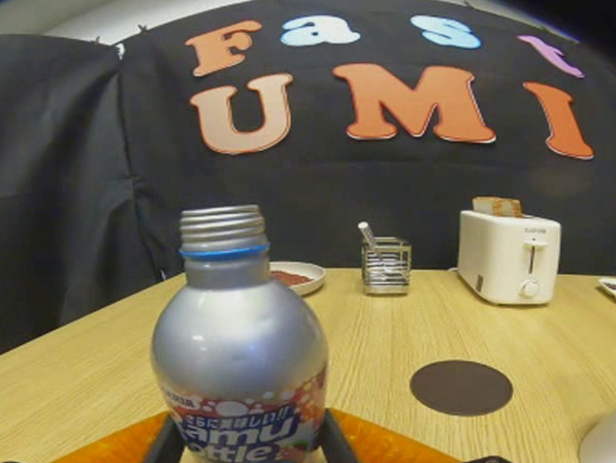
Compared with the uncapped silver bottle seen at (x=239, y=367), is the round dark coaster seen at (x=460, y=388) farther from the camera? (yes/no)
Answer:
yes
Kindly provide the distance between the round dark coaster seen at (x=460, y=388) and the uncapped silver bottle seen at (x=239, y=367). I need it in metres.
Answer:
0.275 metres
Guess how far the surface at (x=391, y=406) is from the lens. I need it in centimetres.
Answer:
25.7 centimetres
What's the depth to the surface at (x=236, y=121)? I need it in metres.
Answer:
0.968 metres
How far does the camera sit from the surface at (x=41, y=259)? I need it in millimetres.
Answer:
794 millimetres
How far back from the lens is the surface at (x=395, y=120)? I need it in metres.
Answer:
0.824 metres
